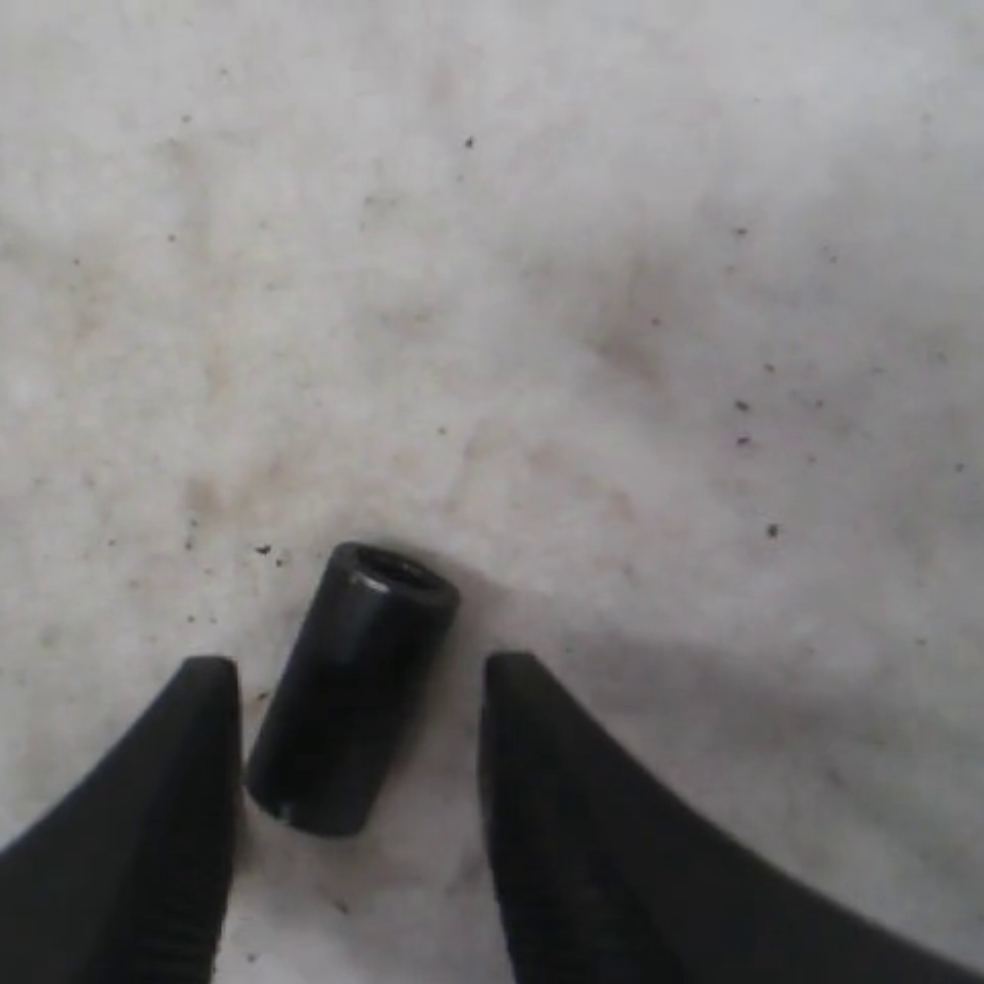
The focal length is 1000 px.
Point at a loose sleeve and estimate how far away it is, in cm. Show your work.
Pixel: (351, 722)
Endpoints: (293, 825), (405, 556)
Span in the image = √((405 − 293)² + (825 − 556)²) = 291 px
Actual span ≈ 3.7 cm
Depth = focal length × actual span / span in the image = 1000 × 3.7 / 291 = 12.7 cm
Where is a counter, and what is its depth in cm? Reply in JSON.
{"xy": [628, 247], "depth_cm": 13.0}
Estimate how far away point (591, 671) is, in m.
0.135
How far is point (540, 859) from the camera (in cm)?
9.2
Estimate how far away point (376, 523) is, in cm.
13.8
